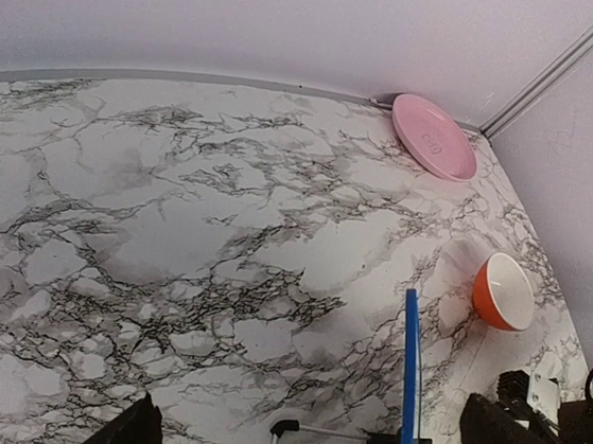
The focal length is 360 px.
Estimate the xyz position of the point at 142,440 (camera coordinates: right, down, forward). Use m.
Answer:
(-0.043, 0.059, 0.080)

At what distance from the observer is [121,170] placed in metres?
0.339

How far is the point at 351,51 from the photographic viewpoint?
0.516 meters

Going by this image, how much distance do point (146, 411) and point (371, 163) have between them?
47.2cm

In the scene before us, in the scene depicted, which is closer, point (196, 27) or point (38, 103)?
point (38, 103)

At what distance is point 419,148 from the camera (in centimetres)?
58.2

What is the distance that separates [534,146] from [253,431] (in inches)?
33.11

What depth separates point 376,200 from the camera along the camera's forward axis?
474 mm

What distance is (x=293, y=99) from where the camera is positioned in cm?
50.9

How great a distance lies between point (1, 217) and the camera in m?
0.258

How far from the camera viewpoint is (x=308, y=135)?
1.577ft

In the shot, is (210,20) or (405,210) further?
(405,210)

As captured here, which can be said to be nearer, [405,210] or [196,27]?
[196,27]

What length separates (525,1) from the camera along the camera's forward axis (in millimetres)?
458

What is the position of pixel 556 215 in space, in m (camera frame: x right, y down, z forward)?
(0.598, -0.020, 0.676)

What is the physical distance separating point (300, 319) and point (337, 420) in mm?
106

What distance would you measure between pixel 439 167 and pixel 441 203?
78 mm
